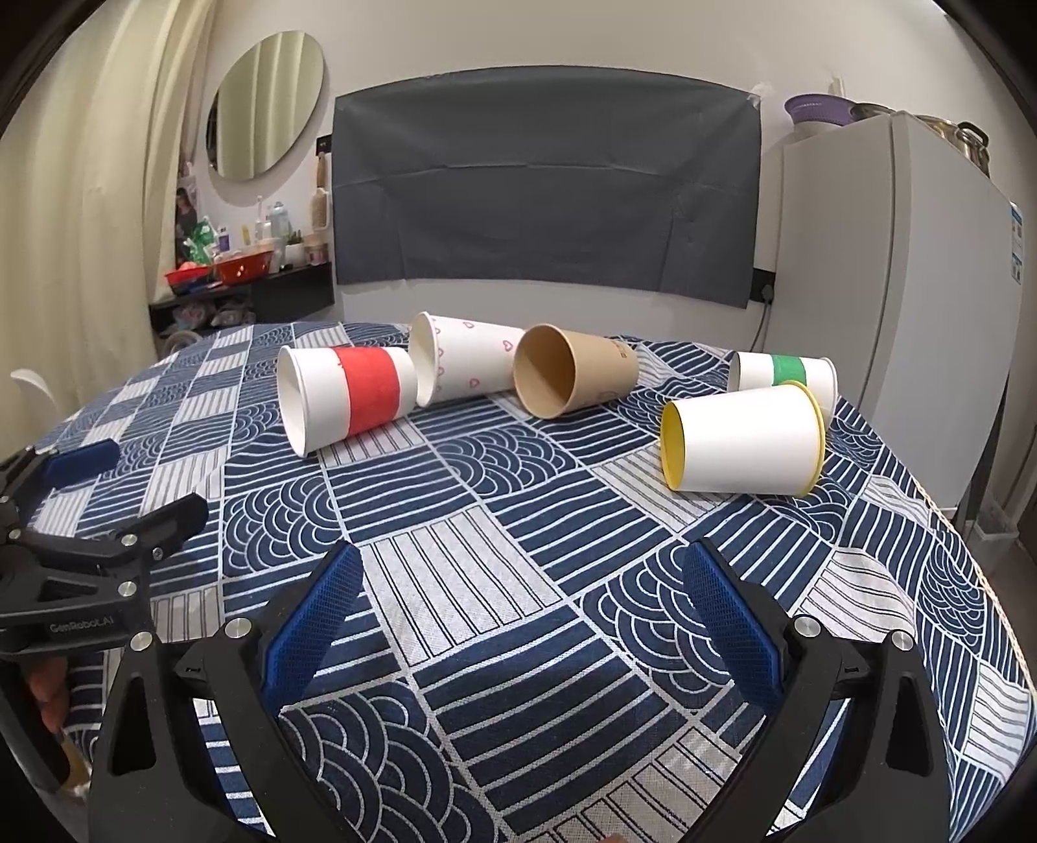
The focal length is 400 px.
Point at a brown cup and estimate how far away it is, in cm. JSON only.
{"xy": [563, 370], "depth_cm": 33.1}
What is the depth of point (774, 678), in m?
0.055
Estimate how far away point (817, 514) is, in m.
0.201
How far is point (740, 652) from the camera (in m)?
0.071
